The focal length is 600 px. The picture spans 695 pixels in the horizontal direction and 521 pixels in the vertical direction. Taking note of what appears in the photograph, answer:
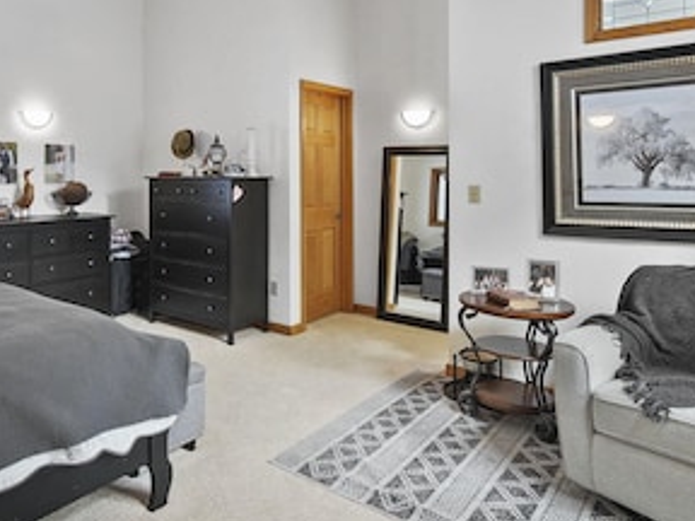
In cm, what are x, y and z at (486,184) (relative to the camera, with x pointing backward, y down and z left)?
(-394, -51, -83)

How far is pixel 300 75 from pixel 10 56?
2.39 m

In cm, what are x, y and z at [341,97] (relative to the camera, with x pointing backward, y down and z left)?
(-543, -152, 8)

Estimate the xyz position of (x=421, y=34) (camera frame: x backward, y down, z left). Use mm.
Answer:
(-5150, -1984, -611)

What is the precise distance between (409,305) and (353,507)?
302 centimetres

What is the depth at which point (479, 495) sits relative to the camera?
278 cm

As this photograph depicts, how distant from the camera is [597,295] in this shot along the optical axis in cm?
368

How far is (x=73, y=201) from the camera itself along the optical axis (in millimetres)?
4717

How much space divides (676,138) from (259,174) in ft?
9.42

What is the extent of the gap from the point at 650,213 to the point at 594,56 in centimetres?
90

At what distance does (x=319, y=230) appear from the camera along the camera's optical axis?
5.29 metres

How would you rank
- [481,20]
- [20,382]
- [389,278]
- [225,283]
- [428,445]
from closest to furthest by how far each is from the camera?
[20,382]
[428,445]
[481,20]
[225,283]
[389,278]

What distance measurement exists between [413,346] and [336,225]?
1.36 meters

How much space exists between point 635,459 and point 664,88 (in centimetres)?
189

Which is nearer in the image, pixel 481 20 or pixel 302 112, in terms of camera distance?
pixel 481 20

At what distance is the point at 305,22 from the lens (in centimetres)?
477

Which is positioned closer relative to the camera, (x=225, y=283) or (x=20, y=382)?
(x=20, y=382)

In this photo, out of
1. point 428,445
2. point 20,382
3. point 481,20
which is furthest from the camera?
point 481,20

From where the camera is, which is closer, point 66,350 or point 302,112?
point 66,350

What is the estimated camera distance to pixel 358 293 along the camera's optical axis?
19.0 ft

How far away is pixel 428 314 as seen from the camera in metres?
5.36

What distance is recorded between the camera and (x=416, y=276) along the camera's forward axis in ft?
18.2

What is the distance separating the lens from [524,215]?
384cm
